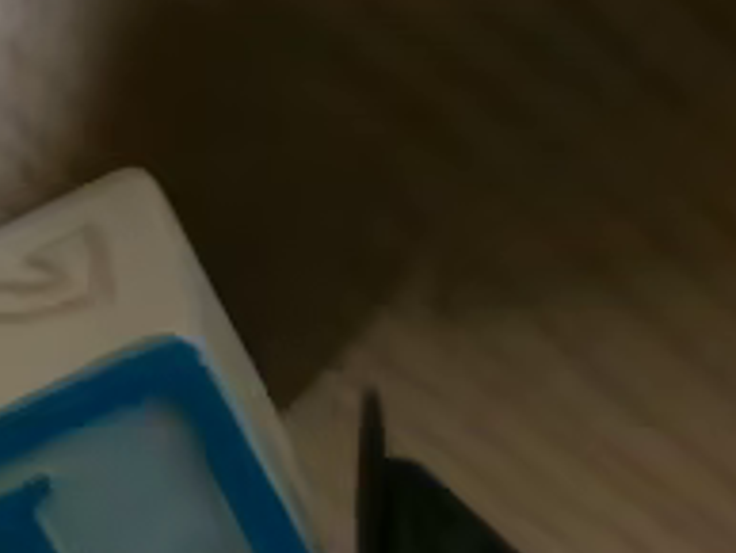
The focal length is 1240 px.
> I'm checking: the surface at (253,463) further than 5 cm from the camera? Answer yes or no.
yes
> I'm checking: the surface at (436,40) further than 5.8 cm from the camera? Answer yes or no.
yes
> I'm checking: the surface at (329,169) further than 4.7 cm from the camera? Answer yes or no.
yes
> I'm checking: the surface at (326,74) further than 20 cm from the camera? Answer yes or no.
no
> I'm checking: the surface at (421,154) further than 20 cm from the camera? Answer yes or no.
no
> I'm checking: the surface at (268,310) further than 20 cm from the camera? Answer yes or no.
no
